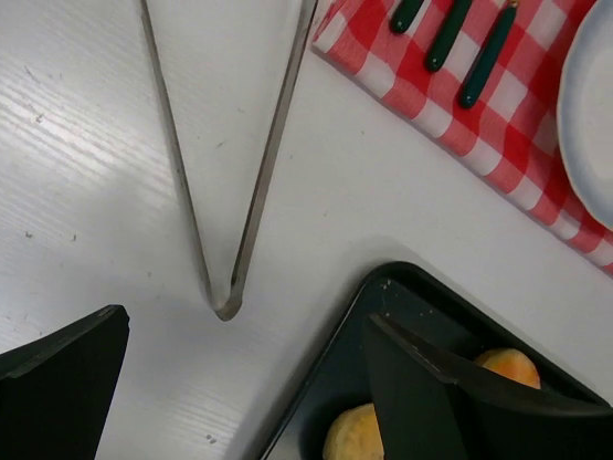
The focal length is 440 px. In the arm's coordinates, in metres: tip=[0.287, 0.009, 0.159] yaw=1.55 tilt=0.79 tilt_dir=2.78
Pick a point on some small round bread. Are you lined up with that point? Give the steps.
Small round bread: pixel (510, 364)
Going straight down, the gripper lands at: (180, 261)
Offset right in the image: about 0.269 m
Offset up in the image: about -0.091 m
Image right, in the arm's axes = (cos(yaw), sin(yaw)) = (cos(1.55), sin(1.55)) = (0.021, 1.000)
Image up, in the arm's axes = (-sin(yaw), cos(yaw)) = (-1.000, 0.021)
Move = offset right * image right + offset up * image up = 0.269 * (0.021, 1.000) + (-0.091) * (-1.000, 0.021) = (0.097, 0.267) m
Goal = tip + move = (0.287, 0.009) + (0.097, 0.267) = (0.384, 0.276) m
Length of the move = sqrt(0.097^2 + 0.267^2) = 0.284 m
Lined up (within 0.02 m)? 0.284 >= 0.02, so no
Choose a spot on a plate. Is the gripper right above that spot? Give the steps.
Plate: pixel (584, 105)
Going straight down, the gripper lands at: (180, 261)
Offset right in the image: about 0.328 m
Offset up in the image: about 0.122 m
Image right, in the arm's axes = (cos(yaw), sin(yaw)) = (cos(1.55), sin(1.55)) = (0.021, 1.000)
Image up, in the arm's axes = (-sin(yaw), cos(yaw)) = (-1.000, 0.021)
Move = offset right * image right + offset up * image up = 0.328 * (0.021, 1.000) + 0.122 * (-1.000, 0.021) = (-0.115, 0.331) m
Goal = tip + move = (0.287, 0.009) + (-0.115, 0.331) = (0.172, 0.340) m
Length of the move = sqrt((-0.115)^2 + 0.331^2) = 0.350 m
Lined up (within 0.02 m)? 0.350 >= 0.02, so no
